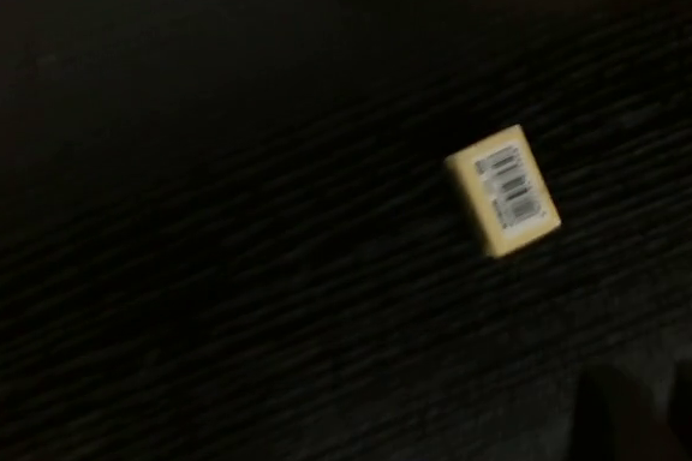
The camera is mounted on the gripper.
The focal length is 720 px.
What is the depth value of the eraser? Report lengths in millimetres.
205 millimeters from the camera.
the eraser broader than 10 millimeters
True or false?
true
